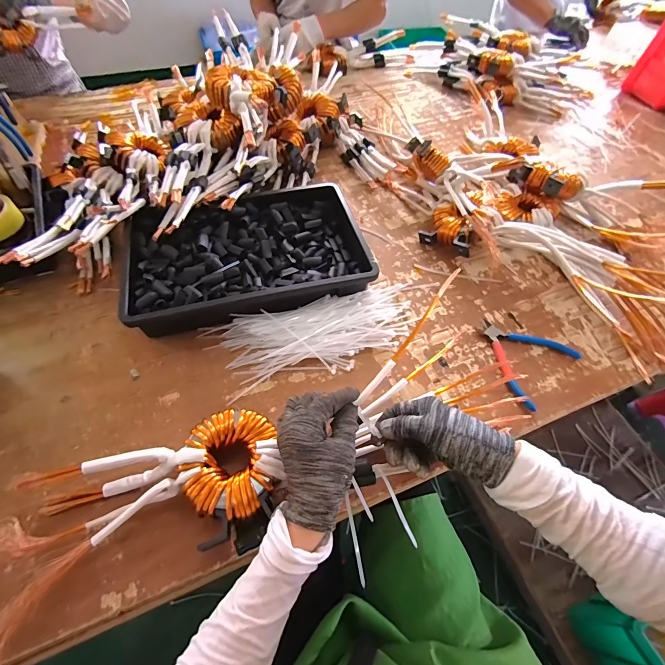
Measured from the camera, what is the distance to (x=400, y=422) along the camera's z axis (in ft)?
1.211

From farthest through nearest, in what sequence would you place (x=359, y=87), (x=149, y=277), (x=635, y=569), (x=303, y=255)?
(x=359, y=87) → (x=303, y=255) → (x=149, y=277) → (x=635, y=569)

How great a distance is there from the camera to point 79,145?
25.15 inches

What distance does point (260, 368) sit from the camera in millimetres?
504

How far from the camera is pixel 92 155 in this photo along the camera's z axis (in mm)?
631

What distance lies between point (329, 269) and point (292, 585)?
0.423 metres

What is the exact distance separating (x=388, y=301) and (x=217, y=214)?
0.328m

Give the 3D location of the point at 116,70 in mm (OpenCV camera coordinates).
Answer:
(-1293, -1572, 2107)

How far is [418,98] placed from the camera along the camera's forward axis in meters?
0.989

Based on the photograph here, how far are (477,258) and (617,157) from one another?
1.837 feet

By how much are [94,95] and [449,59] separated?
1040 mm

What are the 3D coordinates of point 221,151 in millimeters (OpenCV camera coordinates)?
(-207, -338, 655)

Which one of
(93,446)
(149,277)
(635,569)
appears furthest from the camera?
(149,277)

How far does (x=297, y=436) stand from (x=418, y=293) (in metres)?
0.367

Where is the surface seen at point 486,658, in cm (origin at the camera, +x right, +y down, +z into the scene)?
(18.7, 39.6, 42.7)

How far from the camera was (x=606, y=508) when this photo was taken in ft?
1.033

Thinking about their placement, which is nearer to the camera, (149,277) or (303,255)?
(149,277)

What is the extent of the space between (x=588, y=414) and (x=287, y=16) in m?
1.613

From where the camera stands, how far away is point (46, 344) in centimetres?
51.3

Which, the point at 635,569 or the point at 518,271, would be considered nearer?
the point at 635,569

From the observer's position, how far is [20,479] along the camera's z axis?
36.0 centimetres

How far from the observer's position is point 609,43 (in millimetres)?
1456

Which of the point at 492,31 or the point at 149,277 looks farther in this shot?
the point at 492,31
